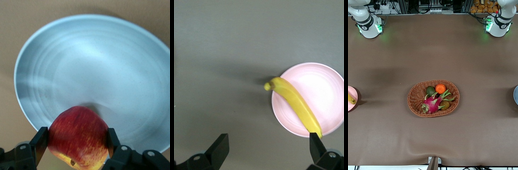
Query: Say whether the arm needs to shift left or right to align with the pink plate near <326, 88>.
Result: The pink plate near <326, 88>? right.
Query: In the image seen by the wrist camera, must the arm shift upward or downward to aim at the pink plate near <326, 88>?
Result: Needs to go up.
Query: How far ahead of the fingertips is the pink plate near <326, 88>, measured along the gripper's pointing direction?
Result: Estimated 19.3 cm.
